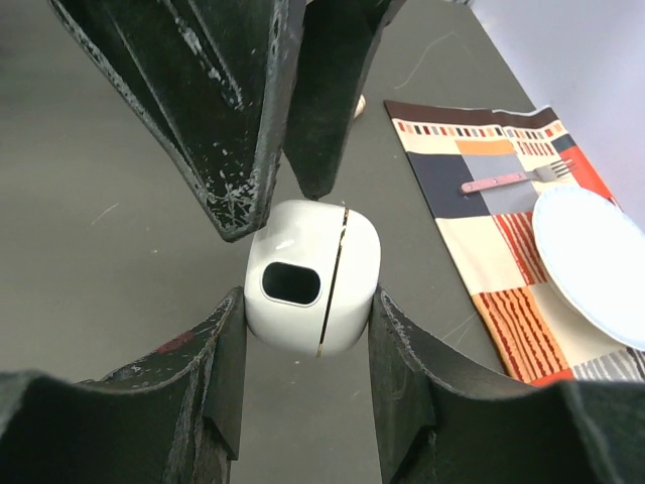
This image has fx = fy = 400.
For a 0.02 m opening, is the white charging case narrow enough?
No
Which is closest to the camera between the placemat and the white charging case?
The white charging case
